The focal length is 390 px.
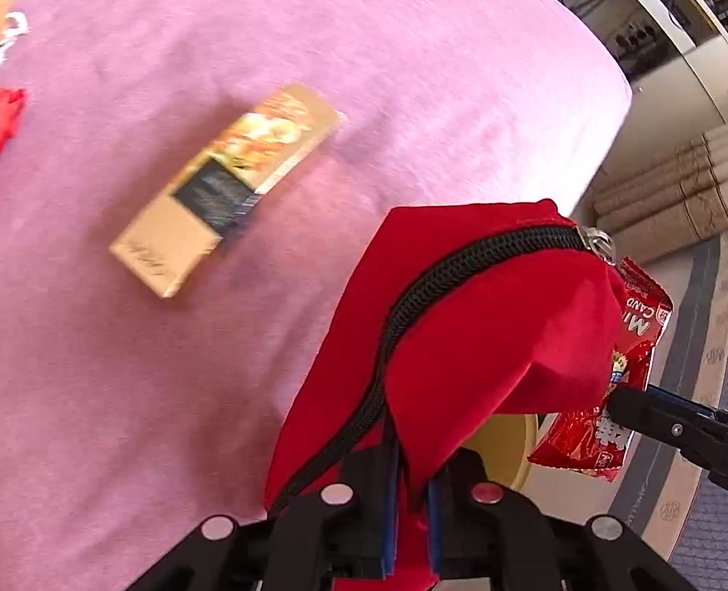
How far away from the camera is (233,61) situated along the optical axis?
0.692 ft

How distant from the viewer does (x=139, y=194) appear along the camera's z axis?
0.18 metres

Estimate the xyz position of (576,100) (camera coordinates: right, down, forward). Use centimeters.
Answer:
(21.3, -21.0, 32.1)

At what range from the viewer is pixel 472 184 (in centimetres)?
24.2

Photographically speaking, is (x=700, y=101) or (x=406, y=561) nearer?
(x=406, y=561)

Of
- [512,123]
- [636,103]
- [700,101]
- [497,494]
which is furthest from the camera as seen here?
[636,103]

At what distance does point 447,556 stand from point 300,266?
158 mm

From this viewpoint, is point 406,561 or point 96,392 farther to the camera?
point 96,392

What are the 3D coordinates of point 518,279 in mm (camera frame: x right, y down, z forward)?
(35, -4, 83)

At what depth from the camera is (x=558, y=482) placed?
603 mm

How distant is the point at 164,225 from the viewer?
0.480 feet

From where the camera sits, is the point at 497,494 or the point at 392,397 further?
the point at 392,397

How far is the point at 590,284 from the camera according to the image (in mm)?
81

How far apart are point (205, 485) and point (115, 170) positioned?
6.71 inches

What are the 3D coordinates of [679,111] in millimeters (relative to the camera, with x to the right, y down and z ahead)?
(880, -565, 738)

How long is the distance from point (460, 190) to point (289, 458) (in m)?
0.19

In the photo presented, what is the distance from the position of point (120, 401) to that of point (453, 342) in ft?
0.51

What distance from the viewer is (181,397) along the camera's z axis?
161 mm

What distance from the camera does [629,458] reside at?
47.9 cm

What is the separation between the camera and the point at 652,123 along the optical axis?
82.9 centimetres

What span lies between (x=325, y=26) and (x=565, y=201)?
0.25 m

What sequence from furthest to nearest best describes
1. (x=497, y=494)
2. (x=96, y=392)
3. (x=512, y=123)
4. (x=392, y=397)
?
(x=512, y=123)
(x=96, y=392)
(x=392, y=397)
(x=497, y=494)

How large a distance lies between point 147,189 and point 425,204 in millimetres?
160
